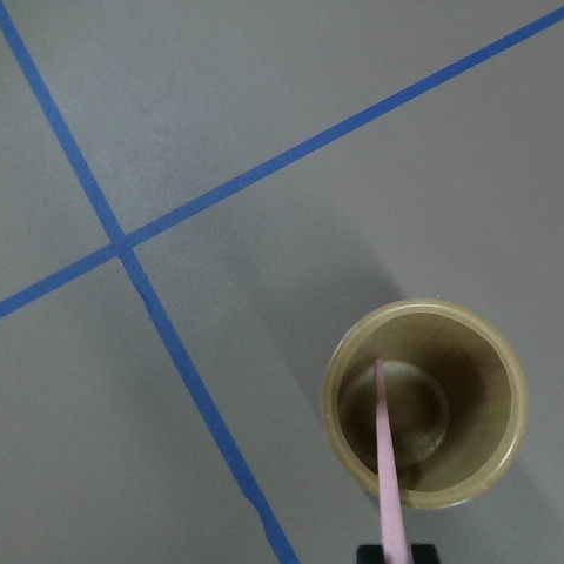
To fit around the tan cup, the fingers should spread 8.2 cm.
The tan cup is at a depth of 22.2 cm.
